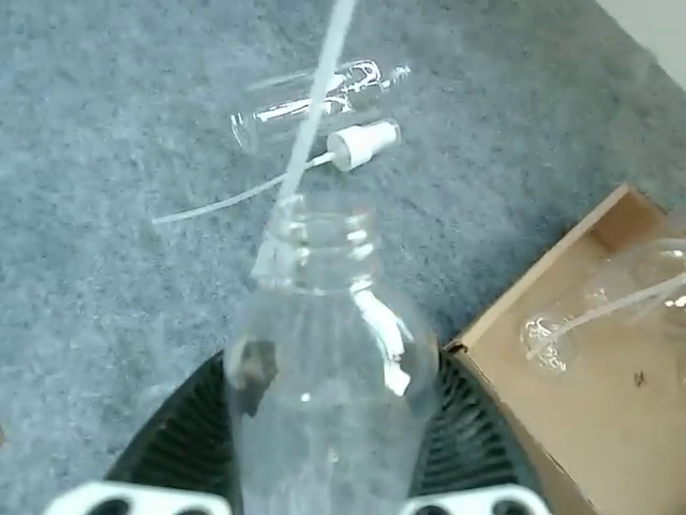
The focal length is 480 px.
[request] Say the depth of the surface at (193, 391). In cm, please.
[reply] 9.7
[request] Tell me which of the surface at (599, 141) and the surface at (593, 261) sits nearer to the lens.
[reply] surface at (593, 261)
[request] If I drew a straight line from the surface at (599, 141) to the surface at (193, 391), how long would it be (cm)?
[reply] 34.0
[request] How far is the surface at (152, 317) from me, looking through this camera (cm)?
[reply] 22.0
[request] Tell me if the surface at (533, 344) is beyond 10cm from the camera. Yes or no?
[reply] yes
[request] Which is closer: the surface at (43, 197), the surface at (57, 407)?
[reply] surface at (57, 407)
